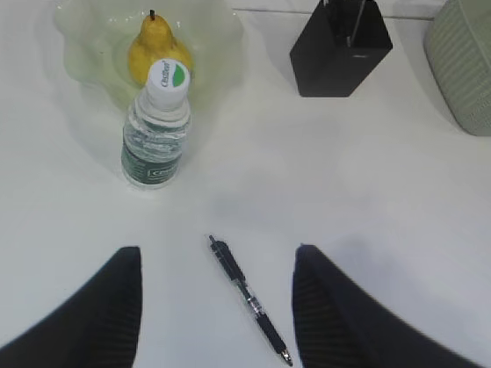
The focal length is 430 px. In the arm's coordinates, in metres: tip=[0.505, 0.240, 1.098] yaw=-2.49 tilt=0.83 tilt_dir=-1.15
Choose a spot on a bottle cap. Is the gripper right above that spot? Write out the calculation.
Bottle cap: pixel (169, 76)
Going straight down, the gripper lands at: (129, 339)
Error right in the image ≈ 0.001 m
Error up in the image ≈ 0.173 m
Image right, in the arm's axes = (cos(yaw), sin(yaw)) = (cos(-2.49), sin(-2.49)) = (-0.795, -0.606)
Image up, in the arm's axes = (-sin(yaw), cos(yaw)) = (0.606, -0.795)
Move = error right × image right + error up × image up = 0.001 × (-0.795, -0.606) + 0.173 × (0.606, -0.795) = (0.104, -0.138) m
New position = tip + move = (0.505, 0.240) + (0.104, -0.138) = (0.609, 0.102) m
Distance to move = √(0.104² + (-0.138)²) = 0.173 m
Lined up (within 0.02 m)? 0.173 ≥ 0.02, so no
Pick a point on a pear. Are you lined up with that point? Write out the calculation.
Pear: pixel (154, 45)
Going straight down, the gripper lands at: (129, 339)
Error right in the image ≈ -0.005 m, ignoring height (the point only appears right of the landing spot because of the viewpoint)
Error up in the image ≈ 0.289 m
Image right, in the arm's axes = (cos(yaw), sin(yaw)) = (cos(-2.49), sin(-2.49)) = (-0.795, -0.606)
Image up, in the arm's axes = (-sin(yaw), cos(yaw)) = (0.606, -0.795)
Move = error right × image right + error up × image up = -0.005 × (-0.795, -0.606) + 0.289 × (0.606, -0.795) = (0.179, -0.227) m
New position = tip + move = (0.505, 0.240) + (0.179, -0.227) = (0.684, 0.013) m
Distance to move = √(0.179² + (-0.227)²) = 0.289 m
Lined up (within 0.02 m)? 0.289 ≥ 0.02, so no
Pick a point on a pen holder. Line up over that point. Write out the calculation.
Pen holder: pixel (329, 68)
Going straight down, the gripper lands at: (129, 339)
Error right in the image ≈ 0.205 m
Error up in the image ≈ 0.302 m
Image right, in the arm's axes = (cos(yaw), sin(yaw)) = (cos(-2.49), sin(-2.49)) = (-0.795, -0.606)
Image up, in the arm's axes = (-sin(yaw), cos(yaw)) = (0.606, -0.795)
Move = error right × image right + error up × image up = 0.205 × (-0.795, -0.606) + 0.302 × (0.606, -0.795) = (0.020, -0.364) m
New position = tip + move = (0.505, 0.240) + (0.020, -0.364) = (0.525, -0.124) m
Distance to move = √(0.020² + (-0.364)²) = 0.365 m
Lined up to begin with (within 0.02 m)? 0.365 ≥ 0.02, so no
